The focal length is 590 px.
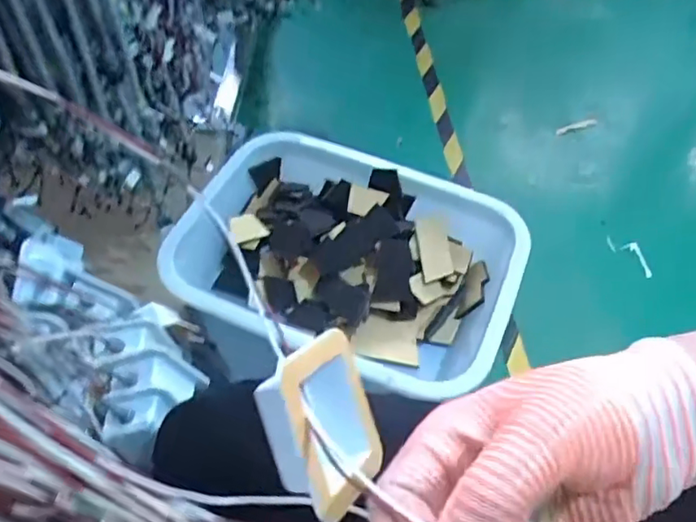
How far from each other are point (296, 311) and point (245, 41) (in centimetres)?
76.6

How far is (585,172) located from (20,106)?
1377 mm

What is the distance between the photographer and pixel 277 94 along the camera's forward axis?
135.8 cm

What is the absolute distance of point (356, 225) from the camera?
2.026ft

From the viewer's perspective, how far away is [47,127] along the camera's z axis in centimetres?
62.7

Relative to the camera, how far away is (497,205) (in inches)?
23.90

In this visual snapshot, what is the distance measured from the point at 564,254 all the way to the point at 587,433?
1.686 metres

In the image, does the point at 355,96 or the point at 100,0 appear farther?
the point at 355,96

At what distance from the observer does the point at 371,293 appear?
595 mm

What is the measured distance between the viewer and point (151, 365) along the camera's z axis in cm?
45.7

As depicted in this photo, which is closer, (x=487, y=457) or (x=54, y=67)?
(x=487, y=457)

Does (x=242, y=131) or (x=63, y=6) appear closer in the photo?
(x=63, y=6)

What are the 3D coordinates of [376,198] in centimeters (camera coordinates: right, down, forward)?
(2.9, -6.5, 62.4)

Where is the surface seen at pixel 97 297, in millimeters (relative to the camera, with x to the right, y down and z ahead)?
(-206, 30, 487)

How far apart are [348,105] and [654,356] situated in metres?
1.315

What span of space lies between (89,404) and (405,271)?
12.45 inches

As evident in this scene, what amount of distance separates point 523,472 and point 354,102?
4.548ft

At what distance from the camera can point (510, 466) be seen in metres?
0.188

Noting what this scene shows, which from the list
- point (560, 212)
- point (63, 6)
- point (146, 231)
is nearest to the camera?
point (63, 6)

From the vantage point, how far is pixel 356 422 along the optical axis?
0.307 m

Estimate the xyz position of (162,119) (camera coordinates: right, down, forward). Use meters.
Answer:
(-0.243, -0.186, 0.778)

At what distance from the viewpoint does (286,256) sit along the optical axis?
0.640 metres

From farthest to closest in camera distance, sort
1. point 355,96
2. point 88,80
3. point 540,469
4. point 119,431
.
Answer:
point 355,96, point 88,80, point 119,431, point 540,469
